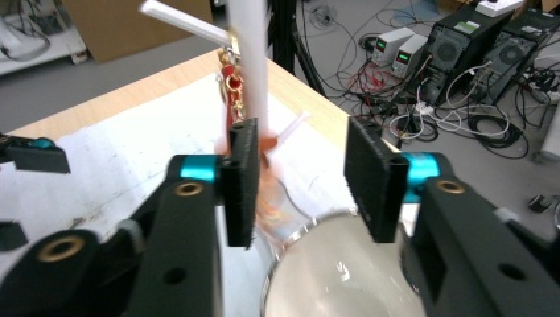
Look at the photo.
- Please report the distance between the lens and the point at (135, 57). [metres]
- Approximately 1.58 meters.
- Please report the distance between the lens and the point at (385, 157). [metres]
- Approximately 0.08 meters.
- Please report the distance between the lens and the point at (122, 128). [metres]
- Approximately 0.38 meters.
